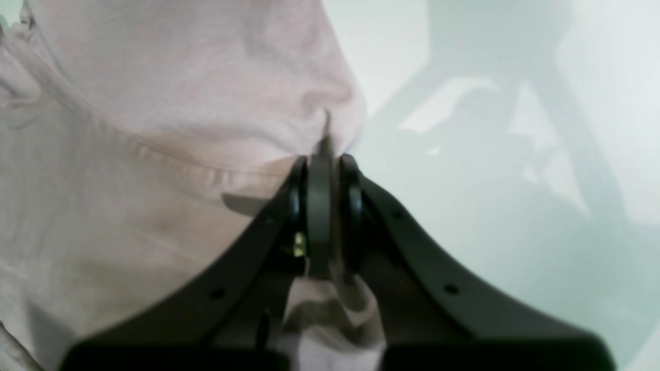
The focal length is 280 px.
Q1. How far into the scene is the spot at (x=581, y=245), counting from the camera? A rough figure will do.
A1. Approx. 10 cm

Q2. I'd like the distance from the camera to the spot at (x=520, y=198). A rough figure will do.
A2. Approx. 10 cm

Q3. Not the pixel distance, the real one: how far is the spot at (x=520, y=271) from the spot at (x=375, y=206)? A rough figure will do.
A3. Approx. 6 cm

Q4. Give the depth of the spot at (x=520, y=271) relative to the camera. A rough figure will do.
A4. Approx. 10 cm

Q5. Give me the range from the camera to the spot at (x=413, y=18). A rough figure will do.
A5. Approx. 10 cm

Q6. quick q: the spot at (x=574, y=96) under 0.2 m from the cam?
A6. Yep

